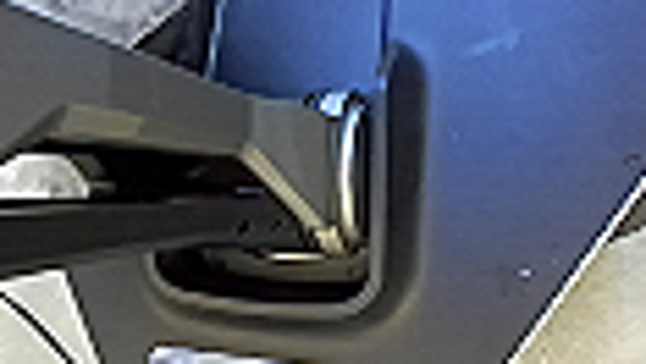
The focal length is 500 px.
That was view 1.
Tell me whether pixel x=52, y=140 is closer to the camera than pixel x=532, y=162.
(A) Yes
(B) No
A
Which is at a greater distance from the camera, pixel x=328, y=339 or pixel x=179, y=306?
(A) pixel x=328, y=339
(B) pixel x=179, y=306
B
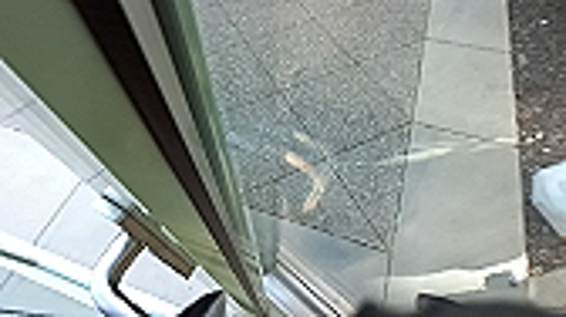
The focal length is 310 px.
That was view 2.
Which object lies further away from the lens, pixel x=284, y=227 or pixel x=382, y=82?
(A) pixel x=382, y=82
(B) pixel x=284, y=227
A
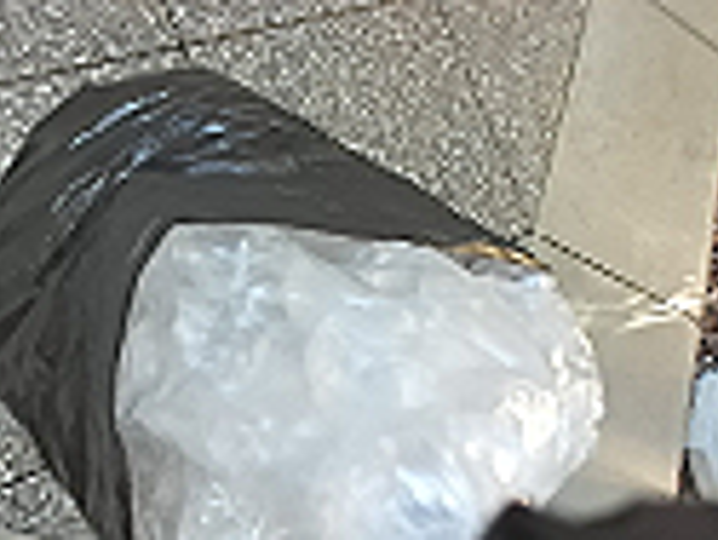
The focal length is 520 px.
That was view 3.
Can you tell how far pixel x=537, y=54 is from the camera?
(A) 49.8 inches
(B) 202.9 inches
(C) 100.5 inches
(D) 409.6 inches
A
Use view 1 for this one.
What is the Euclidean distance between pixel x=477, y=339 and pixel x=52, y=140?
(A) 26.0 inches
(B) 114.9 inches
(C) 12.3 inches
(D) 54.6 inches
C
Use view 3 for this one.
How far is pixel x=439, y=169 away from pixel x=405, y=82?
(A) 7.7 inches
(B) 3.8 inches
A
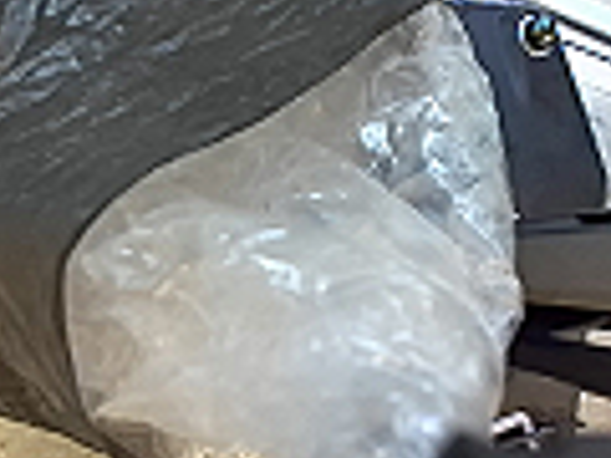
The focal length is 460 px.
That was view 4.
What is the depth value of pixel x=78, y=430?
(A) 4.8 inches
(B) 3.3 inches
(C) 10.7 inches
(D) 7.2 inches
D
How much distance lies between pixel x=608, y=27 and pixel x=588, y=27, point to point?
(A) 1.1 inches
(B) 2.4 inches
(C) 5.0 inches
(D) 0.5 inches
B
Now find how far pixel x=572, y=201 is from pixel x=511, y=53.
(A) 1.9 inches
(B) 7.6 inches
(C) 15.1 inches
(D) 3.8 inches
B
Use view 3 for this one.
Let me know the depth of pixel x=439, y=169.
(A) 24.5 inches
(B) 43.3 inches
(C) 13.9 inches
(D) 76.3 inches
B
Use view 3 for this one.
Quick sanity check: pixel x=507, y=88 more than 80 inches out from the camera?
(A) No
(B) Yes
A
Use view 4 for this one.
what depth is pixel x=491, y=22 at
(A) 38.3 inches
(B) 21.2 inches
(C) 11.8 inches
B
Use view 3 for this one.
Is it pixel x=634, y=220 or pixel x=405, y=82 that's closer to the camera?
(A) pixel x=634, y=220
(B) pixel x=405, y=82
B
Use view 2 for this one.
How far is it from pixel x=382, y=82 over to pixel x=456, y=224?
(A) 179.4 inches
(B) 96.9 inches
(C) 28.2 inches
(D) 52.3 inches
C
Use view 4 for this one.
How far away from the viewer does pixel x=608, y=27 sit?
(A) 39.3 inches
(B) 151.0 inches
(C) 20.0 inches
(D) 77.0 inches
A
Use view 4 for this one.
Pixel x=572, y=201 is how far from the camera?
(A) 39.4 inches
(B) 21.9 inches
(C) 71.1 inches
B
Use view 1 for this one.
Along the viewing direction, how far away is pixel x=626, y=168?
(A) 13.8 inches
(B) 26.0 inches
A
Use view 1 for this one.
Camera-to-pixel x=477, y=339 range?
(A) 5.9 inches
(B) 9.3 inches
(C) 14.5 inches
C
